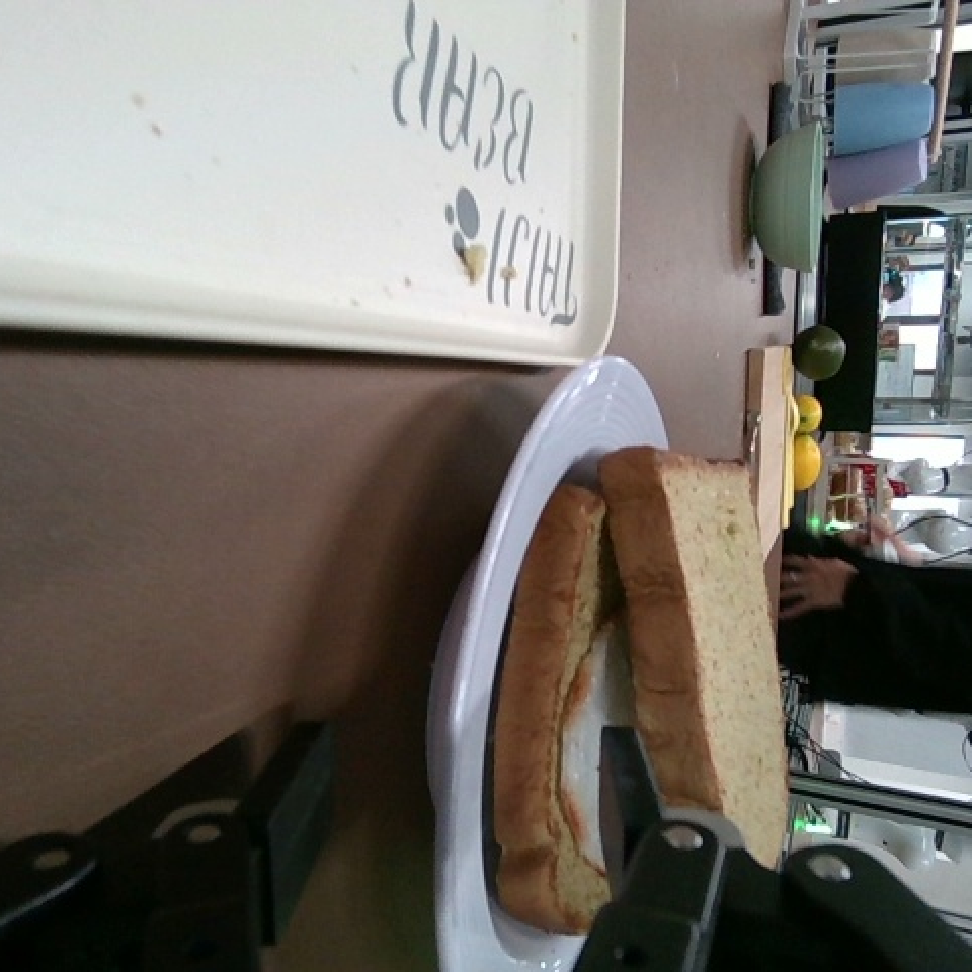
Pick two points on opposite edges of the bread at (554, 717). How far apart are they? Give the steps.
Real size: about 13.2 cm
Edges: (547, 927), (562, 486)
Apparent size = sqrt((562 - 547)^2 + (927 - 486)^2) = 441 px
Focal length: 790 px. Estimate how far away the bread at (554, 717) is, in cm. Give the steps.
Distance = focal length * real size / apparent size = 790 * 13.2 / 441 = 23.6 cm
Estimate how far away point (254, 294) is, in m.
0.14
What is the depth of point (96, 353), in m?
0.12
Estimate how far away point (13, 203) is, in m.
0.10
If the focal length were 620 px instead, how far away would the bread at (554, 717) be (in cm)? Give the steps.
Distance = focal length * real size / apparent size = 620 * 13.2 / 441 = 18.6 cm
